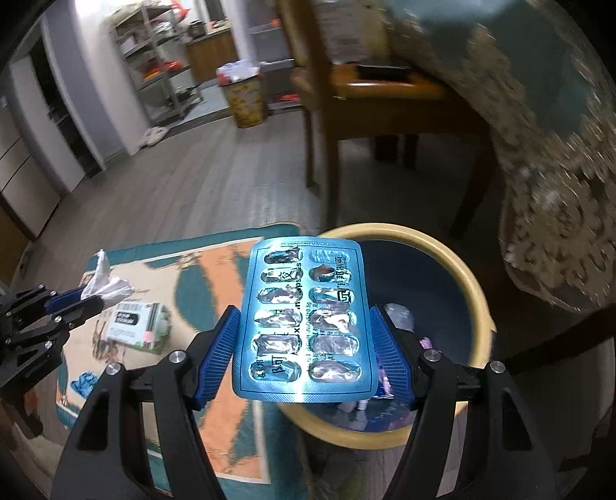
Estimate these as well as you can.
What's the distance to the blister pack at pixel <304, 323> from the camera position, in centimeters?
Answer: 10.9
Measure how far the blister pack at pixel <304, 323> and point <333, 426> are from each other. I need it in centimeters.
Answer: 14.5
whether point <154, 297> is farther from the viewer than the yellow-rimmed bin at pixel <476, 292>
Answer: yes
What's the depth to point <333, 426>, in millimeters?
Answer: 173
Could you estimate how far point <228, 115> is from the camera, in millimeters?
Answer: 1393
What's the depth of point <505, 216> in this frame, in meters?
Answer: 0.211
